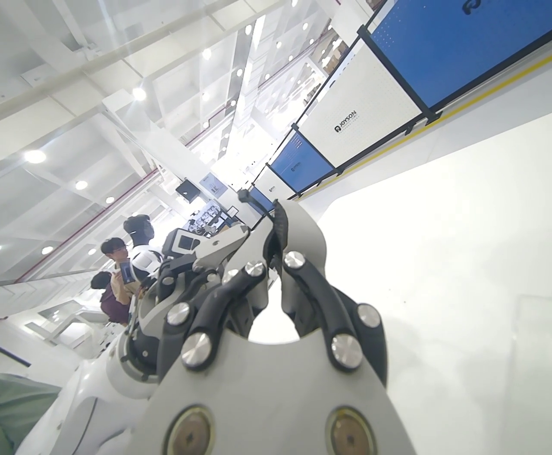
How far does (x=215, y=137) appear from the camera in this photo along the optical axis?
684.0 centimetres

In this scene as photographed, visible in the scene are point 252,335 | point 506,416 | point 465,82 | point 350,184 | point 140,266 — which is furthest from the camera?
point 350,184

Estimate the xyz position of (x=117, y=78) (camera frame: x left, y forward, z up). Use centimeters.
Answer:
(359.0, 422.0, 309.1)

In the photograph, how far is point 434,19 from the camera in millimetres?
1495

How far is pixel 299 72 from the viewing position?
6.798 meters

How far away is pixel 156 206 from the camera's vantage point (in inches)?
258.75

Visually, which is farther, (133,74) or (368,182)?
(133,74)

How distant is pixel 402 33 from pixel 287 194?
9.770ft

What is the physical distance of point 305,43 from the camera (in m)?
6.944

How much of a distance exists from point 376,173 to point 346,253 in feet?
6.492

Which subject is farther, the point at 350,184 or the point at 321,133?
the point at 321,133

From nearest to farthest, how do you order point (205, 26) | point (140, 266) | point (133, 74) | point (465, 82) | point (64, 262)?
1. point (140, 266)
2. point (465, 82)
3. point (133, 74)
4. point (205, 26)
5. point (64, 262)

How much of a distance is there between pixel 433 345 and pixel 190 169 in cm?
527.4

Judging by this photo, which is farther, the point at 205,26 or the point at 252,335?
the point at 205,26

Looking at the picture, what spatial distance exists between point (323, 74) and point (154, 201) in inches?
285.41

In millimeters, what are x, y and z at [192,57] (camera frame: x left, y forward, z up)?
(2340, 5154, 4300)

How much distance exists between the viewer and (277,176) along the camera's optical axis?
4.023m

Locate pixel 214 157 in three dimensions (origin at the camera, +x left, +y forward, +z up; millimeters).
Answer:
(2288, 6801, 2152)

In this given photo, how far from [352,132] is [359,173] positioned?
55.5 cm

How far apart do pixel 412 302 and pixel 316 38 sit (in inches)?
373.42

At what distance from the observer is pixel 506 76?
1474mm

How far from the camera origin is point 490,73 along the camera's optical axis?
1549mm

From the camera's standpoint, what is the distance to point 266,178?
4.264 meters
